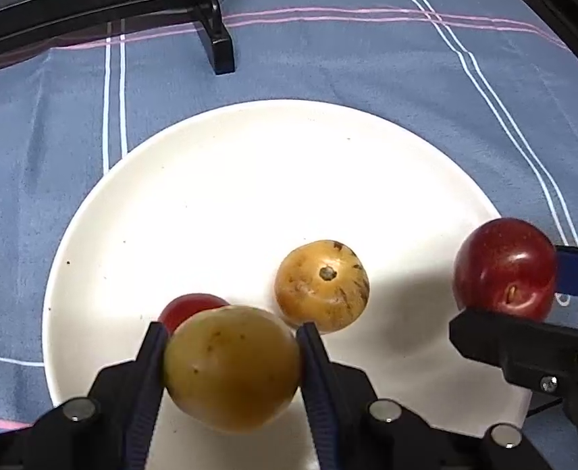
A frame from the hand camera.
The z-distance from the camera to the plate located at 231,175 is 242 millimetres.
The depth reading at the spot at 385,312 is 220 millimetres.
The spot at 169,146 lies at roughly 227 millimetres from the camera.
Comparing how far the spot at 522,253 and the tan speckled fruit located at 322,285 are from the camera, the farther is the tan speckled fruit located at 322,285.
